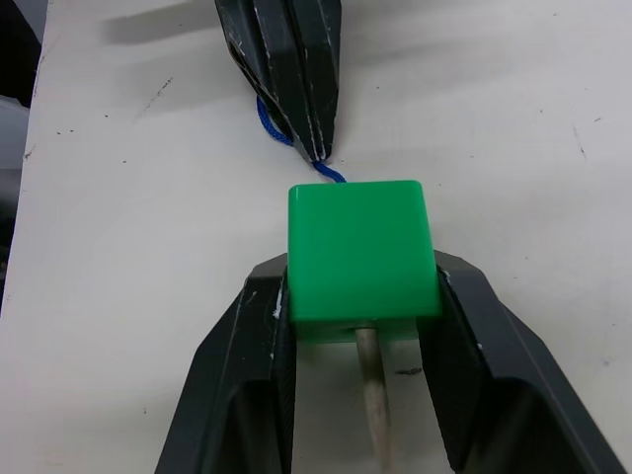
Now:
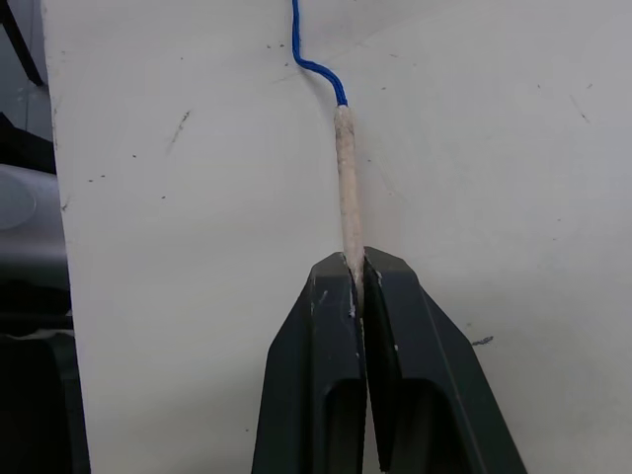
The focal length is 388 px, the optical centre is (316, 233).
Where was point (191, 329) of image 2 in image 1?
[114, 301]
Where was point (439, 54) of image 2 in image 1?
[440, 61]
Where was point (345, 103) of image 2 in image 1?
moved
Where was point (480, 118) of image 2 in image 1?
[466, 137]
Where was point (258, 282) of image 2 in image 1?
[190, 267]
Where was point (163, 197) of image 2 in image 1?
[122, 163]
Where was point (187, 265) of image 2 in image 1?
[127, 236]
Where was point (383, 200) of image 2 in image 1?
hidden
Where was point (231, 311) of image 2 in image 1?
[157, 291]
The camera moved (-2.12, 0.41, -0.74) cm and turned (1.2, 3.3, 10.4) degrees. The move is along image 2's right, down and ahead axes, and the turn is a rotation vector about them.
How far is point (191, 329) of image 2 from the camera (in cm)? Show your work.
Match in image 1: (114, 301)
Lens distortion: small
Corrected for the turn = (114, 301) rotated by (-1.2, -3.3, -10.4) degrees = (101, 350)
Disparity in x = 101 - 191 = -90 px
Pixels from centre = 101 - 316 = -215 px
Depth = (focal length * move right - pixels from centre * move ahead) / disparity = (388 * (-2.12) - (-215) * (-0.74)) / (-90) = (-822.56 - 159.1) / (-90) = -981.66 / (-90) = 10.9 cm
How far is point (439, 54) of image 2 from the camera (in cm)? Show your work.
Match in image 1: (440, 61)
Lens distortion: small
Corrected for the turn = (440, 61) rotated by (-1.2, -3.3, -10.4) degrees = (384, 56)
Disparity in x = 384 - 439 = -55 px
Pixels from centre = 384 - 316 = 68 px
Depth = (focal length * move right - pixels from centre * move ahead) / disparity = (388 * (-2.12) - 68 * (-0.74)) / (-55) = (-822.56 - (-50.32)) / (-55) = -772.24 / (-55) = 14.0 cm
